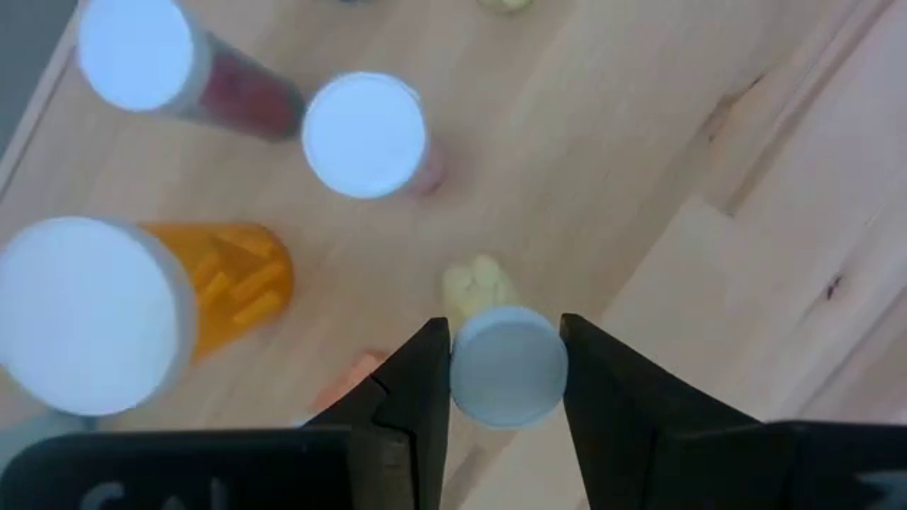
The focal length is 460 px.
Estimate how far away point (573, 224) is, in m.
0.155
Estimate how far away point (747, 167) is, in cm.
19.0
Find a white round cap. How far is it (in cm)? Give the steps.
Pixel: (508, 366)
Endpoints: (509, 306), (509, 428)
Apparent span = 428 − 306 = 122 px
Physical span ≈ 2.6 cm
Distance from the camera = focal length × physical span / apparent span = 460 × 2.6 / 122 = 9.8 cm
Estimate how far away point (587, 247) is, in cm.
15.5
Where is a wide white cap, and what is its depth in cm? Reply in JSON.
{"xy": [143, 43], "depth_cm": 9.6}
